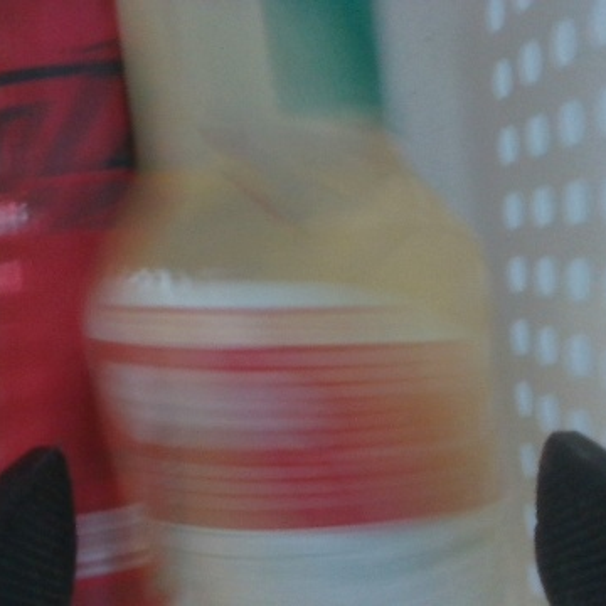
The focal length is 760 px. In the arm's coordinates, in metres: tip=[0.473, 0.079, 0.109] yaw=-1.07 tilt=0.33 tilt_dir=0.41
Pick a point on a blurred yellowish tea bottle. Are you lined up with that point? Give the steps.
Blurred yellowish tea bottle: pixel (295, 388)
Spot straight below the gripper: (296, 424)
Offset right in the image ≈ 0.001 m
Offset up in the image ≈ 0.008 m
Image right, in the arm's axes = (cos(yaw), sin(yaw)) = (cos(-1.07), sin(-1.07)) = (0.480, -0.877)
Image up, in the arm's axes = (-sin(yaw), cos(yaw)) = (0.877, 0.480)
Move = offset right × image right + offset up × image up = 0.001 × (0.480, -0.877) + 0.008 × (0.877, 0.480) = (0.007, 0.003) m
Target = tip + move = (0.473, 0.079) + (0.007, 0.003) = (0.480, 0.082) m
Length of the move = √(0.007² + 0.003²) = 0.008 m
Lined up (within 0.02 m)? 0.008 < 0.02, so yes
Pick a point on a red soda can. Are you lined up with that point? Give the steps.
Red soda can: pixel (36, 236)
Spot straight below the gripper: (296, 424)
Offset right in the image ≈ -0.052 m
Offset up in the image ≈ 0.043 m
Image right, in the arm's axes = (cos(yaw), sin(yaw)) = (cos(-1.07), sin(-1.07)) = (0.480, -0.877)
Image up, in the arm's axes = (-sin(yaw), cos(yaw)) = (0.877, 0.480)
Move = offset right × image right + offset up × image up = -0.052 × (0.480, -0.877) + 0.043 × (0.877, 0.480) = (0.013, 0.066) m
Target = tip + move = (0.473, 0.079) + (0.013, 0.066) = (0.486, 0.145) m
Length of the move = √(0.013² + 0.066²) = 0.067 m
Lined up (within 0.02 m)? 0.067 ≥ 0.02, so no
